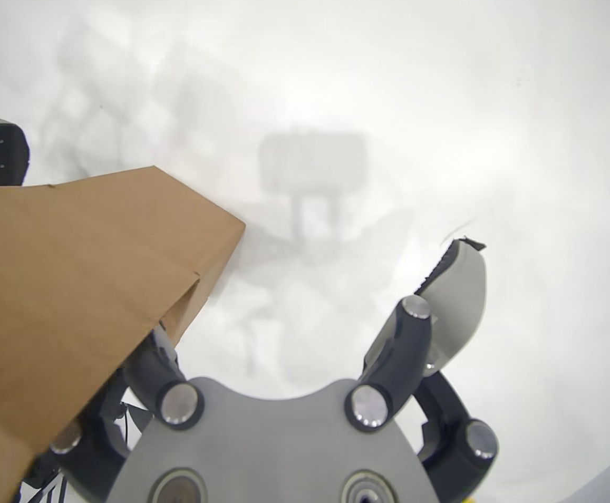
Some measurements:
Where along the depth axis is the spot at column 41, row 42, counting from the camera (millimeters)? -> 144 mm
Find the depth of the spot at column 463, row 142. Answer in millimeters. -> 165 mm
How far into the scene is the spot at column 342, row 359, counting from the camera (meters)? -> 0.24 m
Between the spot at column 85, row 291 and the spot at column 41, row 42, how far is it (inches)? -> 9 in
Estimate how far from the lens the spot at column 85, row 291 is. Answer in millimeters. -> 68 mm
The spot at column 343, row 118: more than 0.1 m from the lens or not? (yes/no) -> yes
